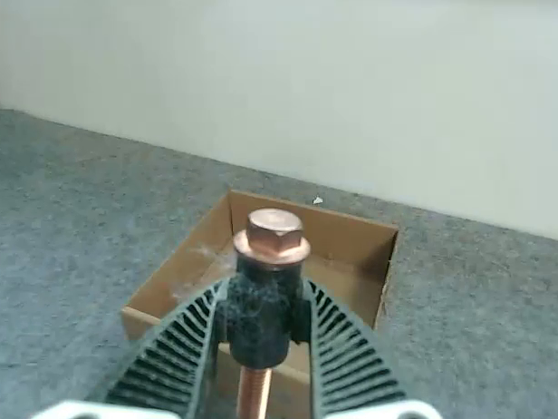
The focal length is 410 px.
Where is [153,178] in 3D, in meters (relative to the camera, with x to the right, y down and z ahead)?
(-0.149, -0.037, 0.488)

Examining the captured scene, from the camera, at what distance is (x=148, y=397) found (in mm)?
81

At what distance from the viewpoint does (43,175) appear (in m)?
0.496

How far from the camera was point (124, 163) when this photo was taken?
518mm

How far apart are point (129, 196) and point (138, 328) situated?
22.8 cm

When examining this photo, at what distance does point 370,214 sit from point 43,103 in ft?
1.647

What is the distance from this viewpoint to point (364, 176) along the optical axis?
1.452 ft

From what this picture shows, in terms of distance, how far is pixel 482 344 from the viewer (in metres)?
0.295

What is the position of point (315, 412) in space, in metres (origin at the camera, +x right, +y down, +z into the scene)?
(0.007, 0.039, 0.078)

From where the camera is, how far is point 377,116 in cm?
39.9

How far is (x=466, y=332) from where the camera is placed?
0.303 m

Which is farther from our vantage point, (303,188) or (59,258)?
(303,188)

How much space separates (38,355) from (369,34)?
36.6cm

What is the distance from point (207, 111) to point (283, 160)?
107 mm

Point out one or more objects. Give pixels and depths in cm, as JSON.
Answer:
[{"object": "black sleeve", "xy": [258, 315], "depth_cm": 10.8}, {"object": "pale wall", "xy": [349, 82], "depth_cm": 39.3}, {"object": "copper bolt", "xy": [270, 234], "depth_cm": 10.2}, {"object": "cardboard box", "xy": [368, 241], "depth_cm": 33.9}]

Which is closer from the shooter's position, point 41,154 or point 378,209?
point 378,209

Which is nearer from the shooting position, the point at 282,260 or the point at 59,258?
the point at 282,260

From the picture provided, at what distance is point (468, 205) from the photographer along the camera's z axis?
0.409 metres
